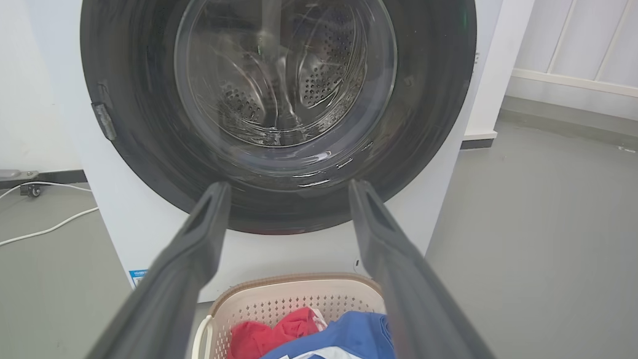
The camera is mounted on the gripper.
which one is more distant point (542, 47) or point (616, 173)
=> Point (542, 47).
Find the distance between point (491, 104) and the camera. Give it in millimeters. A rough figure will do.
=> Approximately 1222 mm.
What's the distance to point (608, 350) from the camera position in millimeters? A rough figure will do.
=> Approximately 592 mm.
